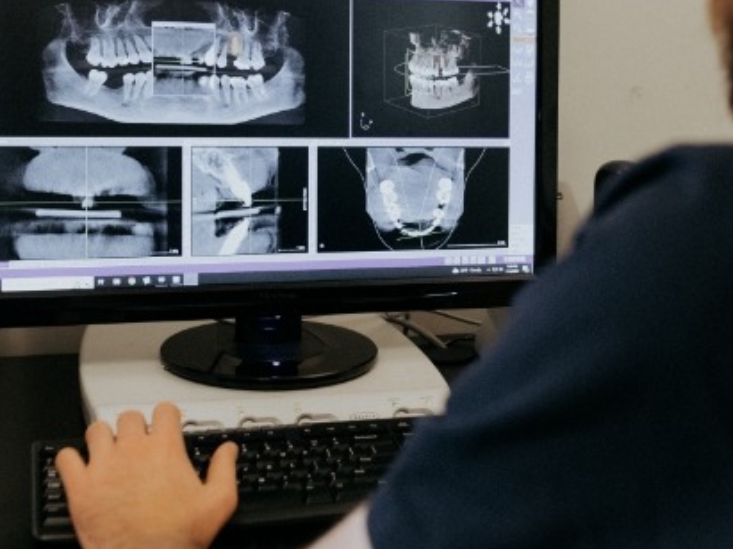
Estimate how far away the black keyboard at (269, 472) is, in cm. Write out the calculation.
Edges: (32, 489), (394, 462)
True size ≈ 29.6 cm
Apparent size = √((394 - 32)² + (489 - 462)²) = 363 px
Focal length ≈ 1250 px
Distance from the camera = focal length × true size / apparent size = 1250 × 29.6 / 363 = 101.9 cm
